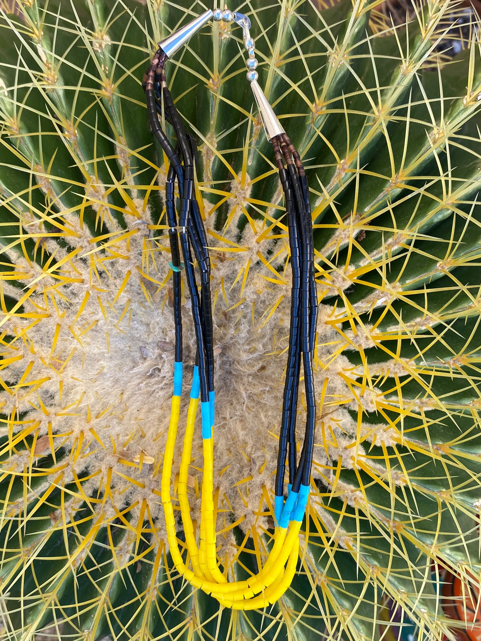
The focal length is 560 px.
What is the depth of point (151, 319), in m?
0.330
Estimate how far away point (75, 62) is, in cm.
30.3
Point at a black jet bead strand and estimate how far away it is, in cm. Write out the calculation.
Location: (292, 336)
Opposite edges: (277, 141), (282, 495)
Apparent size = √((282 - 277)² + (495 - 141)²) = 354 px
Physical size ≈ 17.7 cm
Distance = focal length × physical size / apparent size = 560 × 17.7 / 354 = 28.0 cm
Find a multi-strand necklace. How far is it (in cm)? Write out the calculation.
Location: (202, 323)
Opposite edges: (211, 13), (251, 606)
Apparent size = √((251 - 211)² + (606 - 13)²) = 594 px
Physical size ≈ 29.9 cm
Distance = focal length × physical size / apparent size = 560 × 29.9 / 594 = 28.2 cm
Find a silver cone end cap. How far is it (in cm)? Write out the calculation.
Location: (267, 113)
Opposite edges: (253, 80), (276, 135)
Apparent size = √((276 - 253)² + (135 - 80)²) = 60 px
Physical size ≈ 2.8 cm
Distance = focal length × physical size / apparent size = 560 × 2.8 / 60 = 26.1 cm
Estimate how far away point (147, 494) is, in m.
0.324
